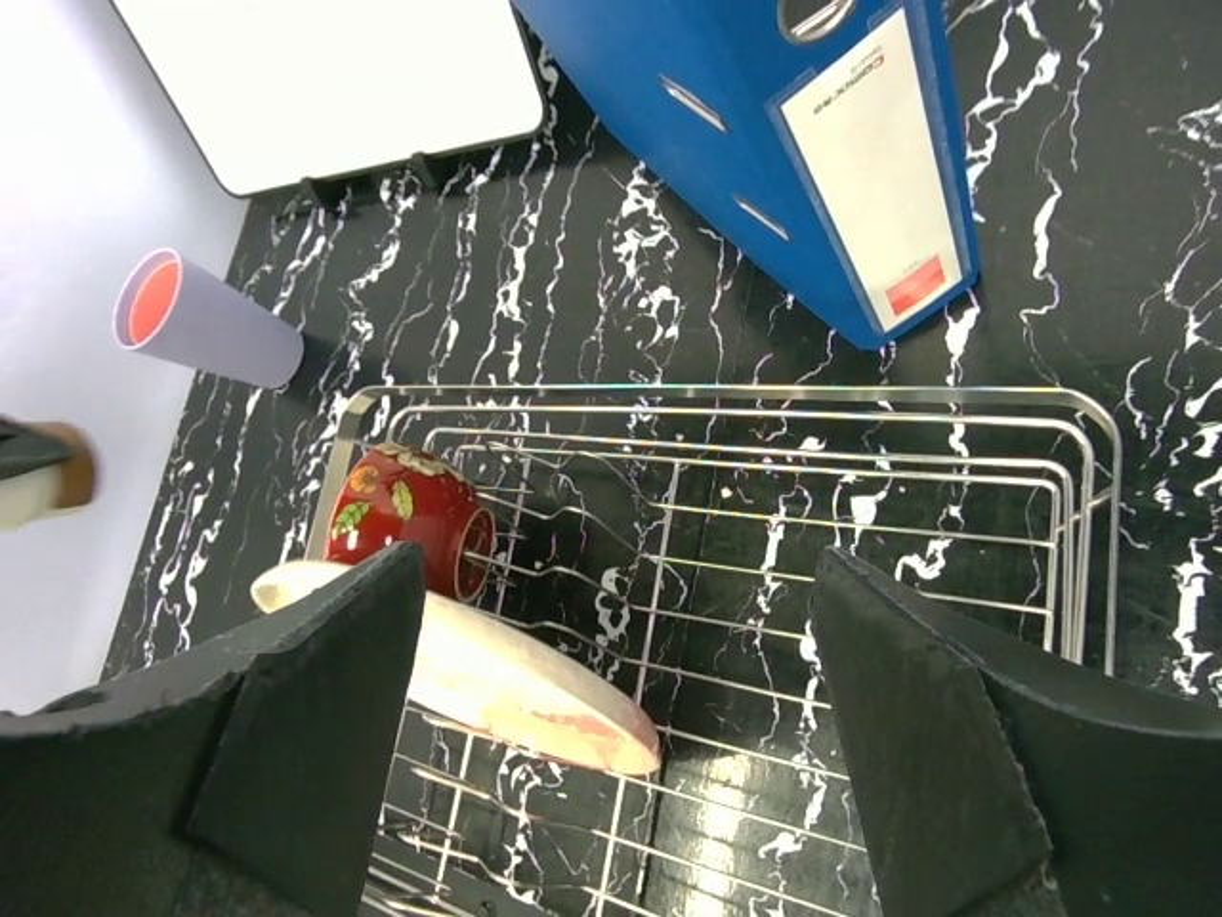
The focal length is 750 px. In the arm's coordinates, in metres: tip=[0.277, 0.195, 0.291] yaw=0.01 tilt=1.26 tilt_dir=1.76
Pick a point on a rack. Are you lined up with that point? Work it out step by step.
Rack: at (669, 514)
Spot straight below the gripper: (888, 664)
Error right in the image ≈ -0.117 m
Error up in the image ≈ 0.094 m
Image right, in the arm's axes = (cos(yaw), sin(yaw)) = (cos(0.01), sin(0.01)) = (1.000, 0.010)
Image up, in the arm's axes = (-sin(yaw), cos(yaw)) = (-0.010, 1.000)
Move = error right * image right + error up * image up = -0.117 * (1.000, 0.010) + 0.094 * (-0.010, 1.000) = (-0.118, 0.093) m
Target = tip + move = (0.277, 0.195) + (-0.118, 0.093) = (0.159, 0.288) m
Distance to move = sqrt((-0.118)^2 + 0.093^2) = 0.150 m
Lined up (within 0.02 m)? 0.150 >= 0.02, so no
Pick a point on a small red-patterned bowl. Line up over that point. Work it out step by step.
Small red-patterned bowl: at (401, 495)
Spot straight below the gripper: (888, 664)
Error right in the image ≈ -0.218 m
Error up in the image ≈ 0.090 m
Image right, in the arm's axes = (cos(yaw), sin(yaw)) = (cos(0.01), sin(0.01)) = (1.000, 0.010)
Image up, in the arm's axes = (-sin(yaw), cos(yaw)) = (-0.010, 1.000)
Move = error right * image right + error up * image up = -0.218 * (1.000, 0.010) + 0.090 * (-0.010, 1.000) = (-0.219, 0.088) m
Target = tip + move = (0.277, 0.195) + (-0.219, 0.088) = (0.058, 0.283) m
Distance to move = sqrt((-0.219)^2 + 0.088^2) = 0.236 m
Already lined up (within 0.02 m)? 0.236 >= 0.02, so no
